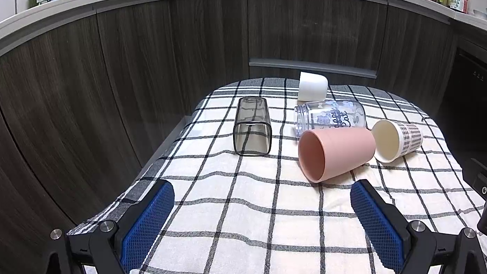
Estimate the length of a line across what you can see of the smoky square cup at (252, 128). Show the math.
Real span ≈ 10.3 cm
Opposite edges: (252, 96), (252, 155)
Span in pixels = 155 - 96 = 59 px
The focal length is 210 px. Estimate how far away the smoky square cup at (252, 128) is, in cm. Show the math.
Depth = focal length × real span / span in pixels = 210 × 10.3 / 59 = 36.7 cm
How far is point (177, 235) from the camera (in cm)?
21.3
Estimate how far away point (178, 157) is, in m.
0.337
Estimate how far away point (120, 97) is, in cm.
65.6
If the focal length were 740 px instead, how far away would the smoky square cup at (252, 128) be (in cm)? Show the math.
Depth = focal length × real span / span in pixels = 740 × 10.3 / 59 = 129.2 cm
